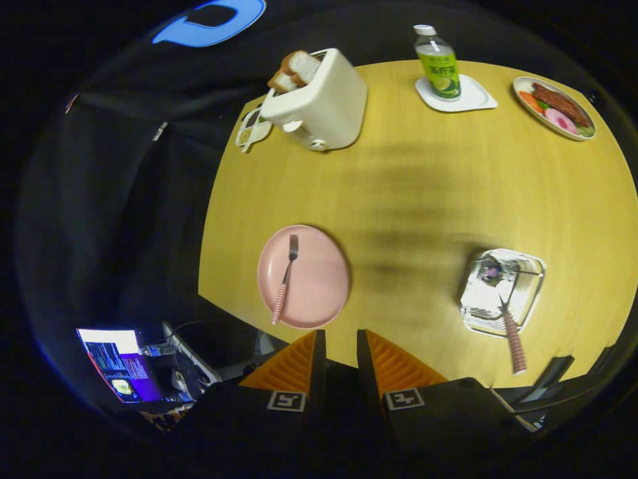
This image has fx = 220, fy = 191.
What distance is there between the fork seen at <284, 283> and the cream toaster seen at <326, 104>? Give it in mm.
379 mm
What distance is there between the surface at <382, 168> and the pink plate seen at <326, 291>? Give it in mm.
275 mm
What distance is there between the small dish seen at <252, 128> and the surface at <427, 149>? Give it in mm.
535 mm
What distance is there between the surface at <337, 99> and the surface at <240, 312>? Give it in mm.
579 mm
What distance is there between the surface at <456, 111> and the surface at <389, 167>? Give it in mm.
190 mm
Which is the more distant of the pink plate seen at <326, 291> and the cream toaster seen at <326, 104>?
the pink plate
